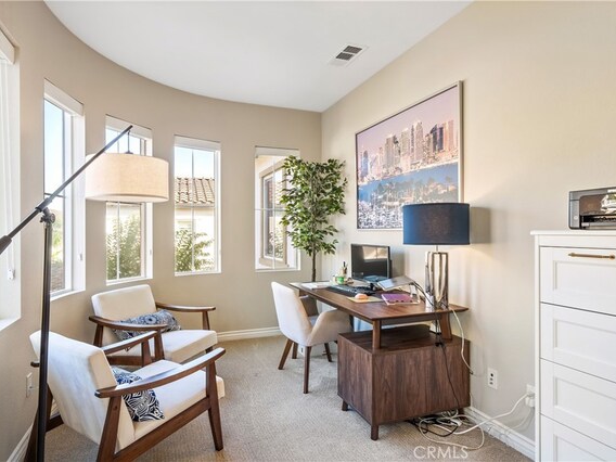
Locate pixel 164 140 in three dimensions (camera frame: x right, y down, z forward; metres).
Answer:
(-1.56, -0.98, 3.67)

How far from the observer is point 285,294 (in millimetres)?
2877

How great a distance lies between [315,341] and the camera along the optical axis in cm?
290

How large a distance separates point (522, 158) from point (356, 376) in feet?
5.72

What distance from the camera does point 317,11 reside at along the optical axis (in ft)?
7.96

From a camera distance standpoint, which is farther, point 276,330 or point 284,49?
point 276,330

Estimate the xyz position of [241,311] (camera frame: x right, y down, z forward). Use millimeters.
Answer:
(-823, 991, 4184)

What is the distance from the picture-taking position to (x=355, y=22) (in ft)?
8.43

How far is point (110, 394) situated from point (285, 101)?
11.6 feet

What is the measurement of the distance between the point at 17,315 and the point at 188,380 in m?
1.07

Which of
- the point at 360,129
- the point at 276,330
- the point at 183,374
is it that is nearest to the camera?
the point at 183,374

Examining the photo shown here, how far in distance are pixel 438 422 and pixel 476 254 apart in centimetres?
119

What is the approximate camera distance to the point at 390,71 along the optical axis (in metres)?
3.23

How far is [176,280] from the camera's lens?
149 inches

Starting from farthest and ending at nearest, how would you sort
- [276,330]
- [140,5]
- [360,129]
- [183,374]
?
[276,330] → [360,129] → [140,5] → [183,374]

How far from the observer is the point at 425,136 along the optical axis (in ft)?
9.21

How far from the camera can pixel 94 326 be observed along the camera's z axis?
2909 mm

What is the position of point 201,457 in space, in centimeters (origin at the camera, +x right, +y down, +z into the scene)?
(-63, 134, 201)

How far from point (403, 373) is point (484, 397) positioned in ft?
1.91

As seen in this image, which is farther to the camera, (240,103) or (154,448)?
(240,103)

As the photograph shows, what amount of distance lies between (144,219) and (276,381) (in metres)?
2.13

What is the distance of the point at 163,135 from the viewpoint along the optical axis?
366 centimetres

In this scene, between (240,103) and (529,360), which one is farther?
(240,103)
